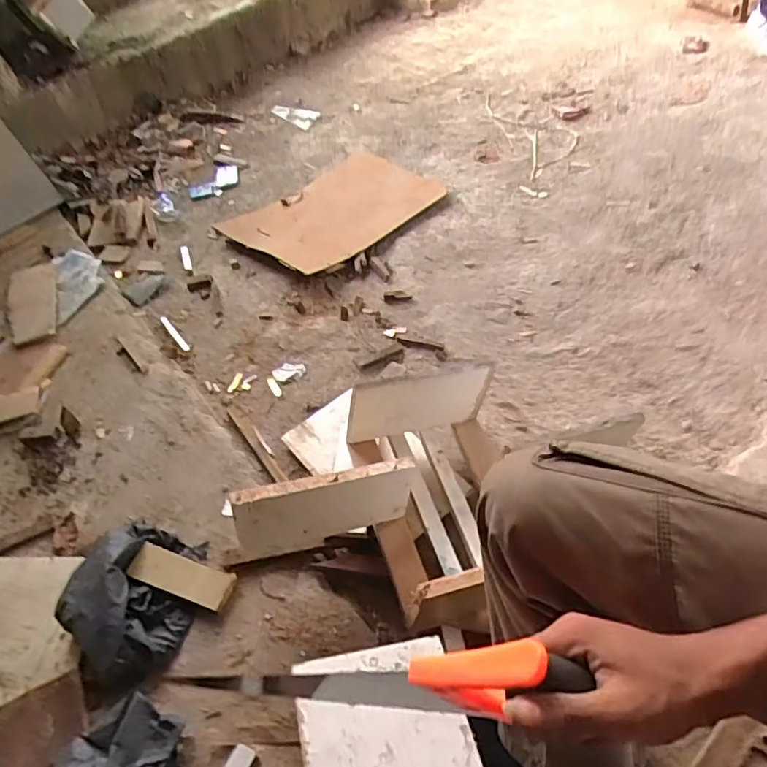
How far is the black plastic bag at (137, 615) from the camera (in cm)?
88.0
